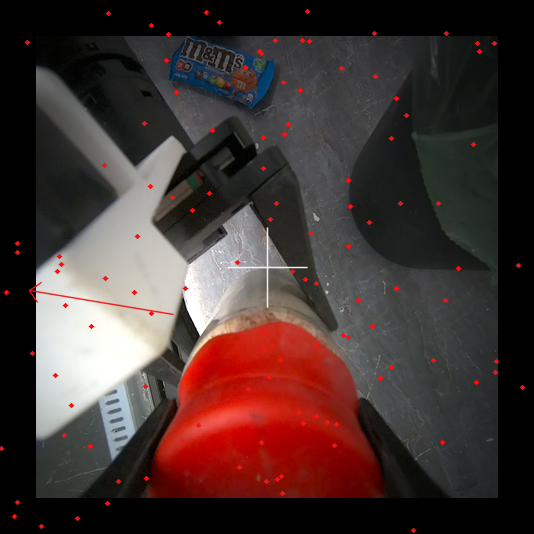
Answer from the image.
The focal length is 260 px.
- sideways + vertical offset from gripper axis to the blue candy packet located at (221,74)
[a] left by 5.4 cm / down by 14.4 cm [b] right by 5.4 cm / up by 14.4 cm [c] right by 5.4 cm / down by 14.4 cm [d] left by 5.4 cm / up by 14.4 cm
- [d] left by 5.4 cm / up by 14.4 cm
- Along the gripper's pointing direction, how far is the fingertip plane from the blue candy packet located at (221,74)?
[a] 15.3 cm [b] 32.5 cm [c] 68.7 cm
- [b] 32.5 cm
